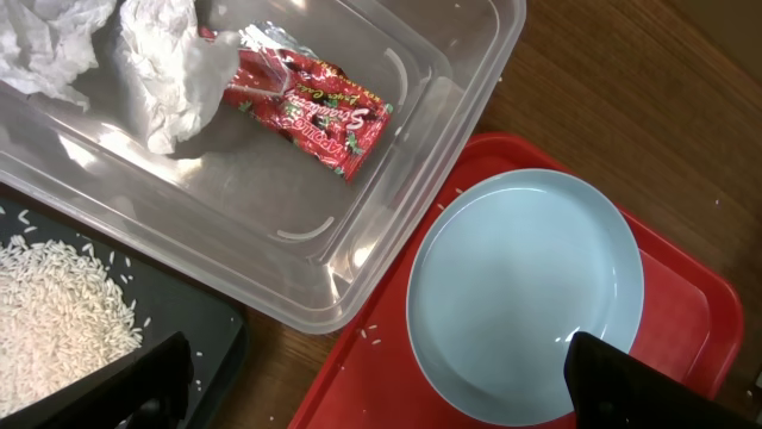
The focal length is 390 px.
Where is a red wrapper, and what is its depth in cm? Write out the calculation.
Pixel: (294, 91)
Opposite edges: (240, 57), (374, 144)
Span in pixels = √((374 − 240)² + (144 − 57)²) = 160 px
Real span ≈ 9.3 cm
Depth = focal length × real span / span in pixels = 390 × 9.3 / 160 = 22.7 cm
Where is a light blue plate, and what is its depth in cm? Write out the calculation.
Pixel: (528, 273)
Opposite edges: (435, 388), (610, 202)
Span in pixels = √((610 − 435)² + (388 − 202)²) = 255 px
Real span ≈ 18.6 cm
Depth = focal length × real span / span in pixels = 390 × 18.6 / 255 = 28.4 cm
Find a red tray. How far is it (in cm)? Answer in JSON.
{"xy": [372, 392], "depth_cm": 27.7}
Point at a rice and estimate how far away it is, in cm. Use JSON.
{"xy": [67, 319], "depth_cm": 23.8}
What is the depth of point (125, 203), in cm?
23.9
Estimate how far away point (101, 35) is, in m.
0.230
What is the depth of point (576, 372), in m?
0.090
